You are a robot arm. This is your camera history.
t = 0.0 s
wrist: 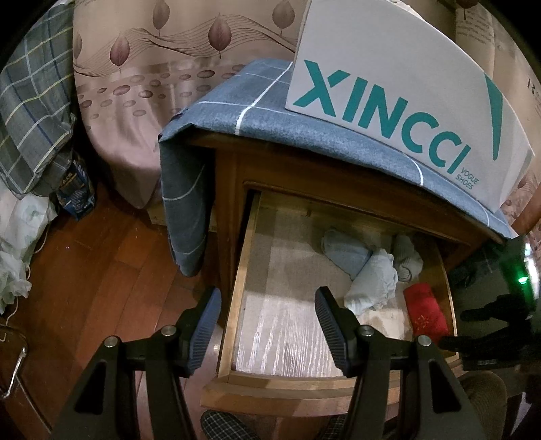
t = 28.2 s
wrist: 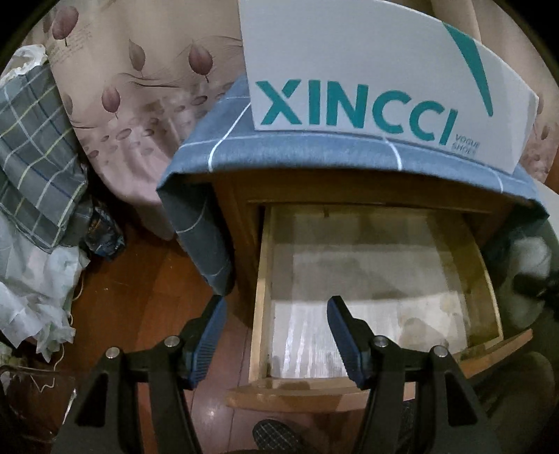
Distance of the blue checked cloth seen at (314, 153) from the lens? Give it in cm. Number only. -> 12.5
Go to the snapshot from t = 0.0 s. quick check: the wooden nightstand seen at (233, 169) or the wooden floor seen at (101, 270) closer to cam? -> wooden nightstand
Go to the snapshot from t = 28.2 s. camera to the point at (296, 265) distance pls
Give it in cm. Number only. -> 33.3
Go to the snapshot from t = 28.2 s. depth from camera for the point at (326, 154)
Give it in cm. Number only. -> 12.5
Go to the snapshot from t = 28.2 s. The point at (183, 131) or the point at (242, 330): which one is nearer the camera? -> point at (183, 131)
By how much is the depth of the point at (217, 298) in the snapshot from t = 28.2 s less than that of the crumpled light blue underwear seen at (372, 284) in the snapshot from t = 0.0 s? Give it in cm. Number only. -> 16.0
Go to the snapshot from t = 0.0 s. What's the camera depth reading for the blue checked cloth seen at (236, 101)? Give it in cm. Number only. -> 12.7
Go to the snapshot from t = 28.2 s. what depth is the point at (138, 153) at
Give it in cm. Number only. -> 46.3
